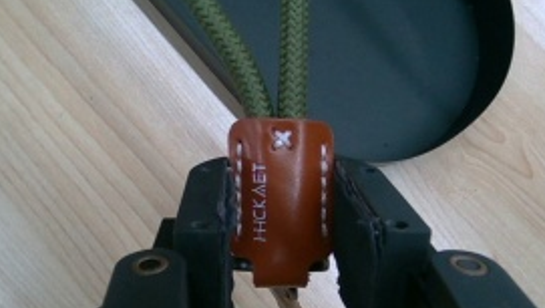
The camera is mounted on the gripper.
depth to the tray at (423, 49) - 26cm
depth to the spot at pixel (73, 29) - 24cm
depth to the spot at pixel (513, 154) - 26cm
